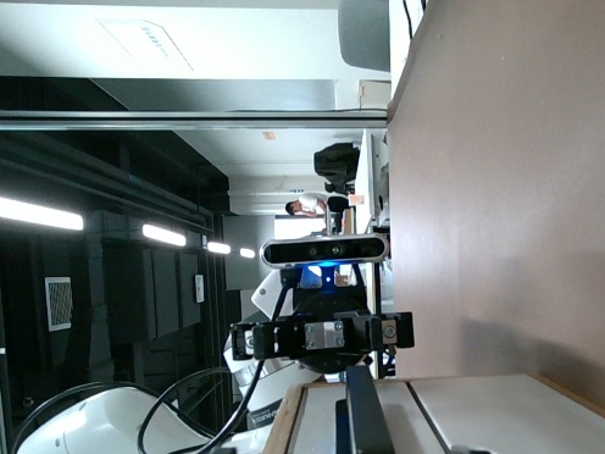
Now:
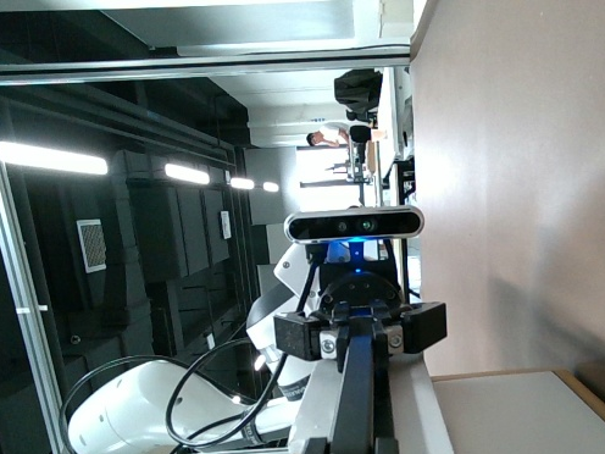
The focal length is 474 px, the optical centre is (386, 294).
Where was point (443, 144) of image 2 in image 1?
[416, 195]
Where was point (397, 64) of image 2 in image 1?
[374, 126]
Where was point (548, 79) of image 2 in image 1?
[509, 106]
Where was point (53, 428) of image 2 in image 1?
out of view
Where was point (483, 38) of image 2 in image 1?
[453, 86]
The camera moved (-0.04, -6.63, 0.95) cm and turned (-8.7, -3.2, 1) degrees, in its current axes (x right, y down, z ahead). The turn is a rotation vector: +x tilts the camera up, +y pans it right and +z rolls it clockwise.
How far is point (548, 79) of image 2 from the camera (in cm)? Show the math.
Same point in image 1: (509, 106)
Lens distortion: small
Corrected for the turn = (509, 106) rotated by (8.7, 3.2, -1) degrees = (544, 10)
Disparity in y = 10 - 79 = -69 px
Pixels from centre = 10 - 294 = -284 px
Depth = (focal length × move down - pixels from centre × move ahead) / disparity = (474 × (-6.63) - (-284) × 0.95) / (-69) = (-3142.62 - (-269.8)) / (-69) = -2872.82 / (-69) = 41.6 cm
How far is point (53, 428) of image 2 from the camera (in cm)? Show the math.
Same point in image 1: out of view, so can't triangulate
Estimated depth ≈ 135.4 cm
